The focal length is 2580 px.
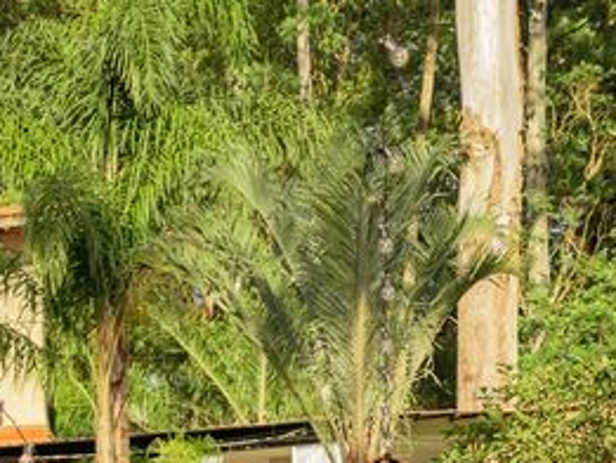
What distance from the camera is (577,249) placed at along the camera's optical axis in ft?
125

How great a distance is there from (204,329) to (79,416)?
165 inches

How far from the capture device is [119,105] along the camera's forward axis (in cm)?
2350

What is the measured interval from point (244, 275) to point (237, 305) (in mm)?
264

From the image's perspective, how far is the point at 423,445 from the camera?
88.9ft

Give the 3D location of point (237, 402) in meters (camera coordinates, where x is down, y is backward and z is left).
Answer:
(1.99, -30.12, 0.82)

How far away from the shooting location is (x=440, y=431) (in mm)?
26318

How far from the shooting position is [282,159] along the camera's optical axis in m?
25.8

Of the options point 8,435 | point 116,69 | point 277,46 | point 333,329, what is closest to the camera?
point 333,329

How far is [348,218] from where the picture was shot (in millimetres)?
19416

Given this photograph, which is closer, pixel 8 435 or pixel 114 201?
pixel 114 201

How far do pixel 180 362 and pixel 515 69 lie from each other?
403 inches

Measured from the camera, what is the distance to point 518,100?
25.8m

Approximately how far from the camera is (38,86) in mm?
24179

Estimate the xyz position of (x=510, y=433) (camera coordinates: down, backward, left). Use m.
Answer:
(1.74, -22.14, -1.74)

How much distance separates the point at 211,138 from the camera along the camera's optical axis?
2334cm

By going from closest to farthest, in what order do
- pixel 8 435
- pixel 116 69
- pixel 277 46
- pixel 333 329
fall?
1. pixel 333 329
2. pixel 116 69
3. pixel 8 435
4. pixel 277 46

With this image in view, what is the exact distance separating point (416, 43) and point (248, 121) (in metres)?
13.6

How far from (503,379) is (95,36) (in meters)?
5.00

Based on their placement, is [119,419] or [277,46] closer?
[119,419]

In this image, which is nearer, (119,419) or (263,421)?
(119,419)

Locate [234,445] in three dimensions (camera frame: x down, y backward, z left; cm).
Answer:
(215, -2598, 73)

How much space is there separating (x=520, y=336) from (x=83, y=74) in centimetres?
1086
